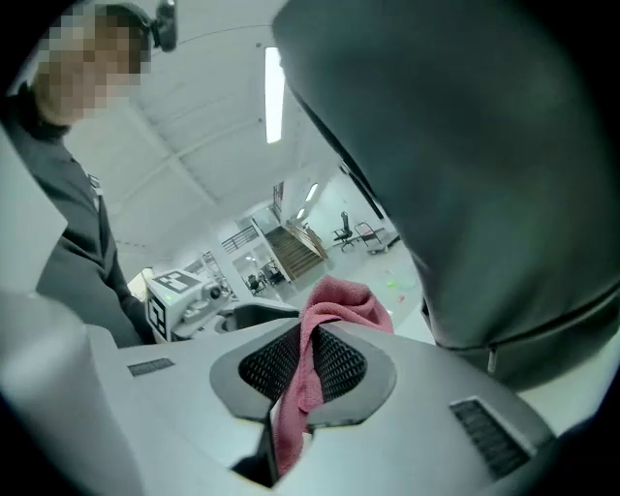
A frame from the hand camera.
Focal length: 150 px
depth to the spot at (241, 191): 289 cm
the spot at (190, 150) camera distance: 136 cm
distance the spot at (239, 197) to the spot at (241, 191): 14 cm
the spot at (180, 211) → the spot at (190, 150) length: 141 cm
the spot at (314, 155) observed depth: 338 cm
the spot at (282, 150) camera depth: 260 cm
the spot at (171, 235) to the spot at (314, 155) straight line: 388 cm
